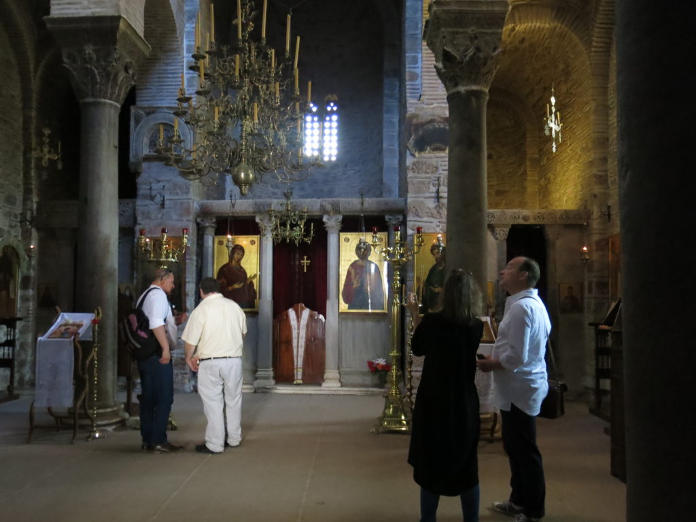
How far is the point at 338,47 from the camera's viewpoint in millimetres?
16797

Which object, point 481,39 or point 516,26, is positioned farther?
point 516,26

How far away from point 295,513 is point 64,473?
2.44 meters

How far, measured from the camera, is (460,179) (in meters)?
6.36

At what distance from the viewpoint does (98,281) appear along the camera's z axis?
740 centimetres

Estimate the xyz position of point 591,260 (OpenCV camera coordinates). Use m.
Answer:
(4.33, -0.01, 10.39)

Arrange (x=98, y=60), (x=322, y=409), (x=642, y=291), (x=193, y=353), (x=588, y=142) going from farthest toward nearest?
(x=588, y=142) > (x=322, y=409) > (x=98, y=60) > (x=193, y=353) > (x=642, y=291)

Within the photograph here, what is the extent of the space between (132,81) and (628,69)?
24.4 ft

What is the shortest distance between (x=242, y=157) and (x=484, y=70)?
2931 millimetres

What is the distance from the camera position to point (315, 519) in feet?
13.6

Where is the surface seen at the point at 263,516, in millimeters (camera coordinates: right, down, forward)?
(-605, 1831, 4184)

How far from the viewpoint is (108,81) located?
24.8 feet

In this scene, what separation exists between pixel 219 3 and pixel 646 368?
573 inches

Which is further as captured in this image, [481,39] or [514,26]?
[514,26]

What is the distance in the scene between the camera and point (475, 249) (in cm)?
622

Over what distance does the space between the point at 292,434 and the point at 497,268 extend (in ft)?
17.7

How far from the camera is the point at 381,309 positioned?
11172 mm

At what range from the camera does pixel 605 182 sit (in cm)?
1032

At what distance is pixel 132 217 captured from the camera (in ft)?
37.4

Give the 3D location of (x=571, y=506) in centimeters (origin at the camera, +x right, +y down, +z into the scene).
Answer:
(171, 187, 446)

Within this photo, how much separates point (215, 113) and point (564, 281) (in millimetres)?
7038

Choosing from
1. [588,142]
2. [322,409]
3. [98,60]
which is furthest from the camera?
[588,142]

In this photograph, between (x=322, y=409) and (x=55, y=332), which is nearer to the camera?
(x=55, y=332)
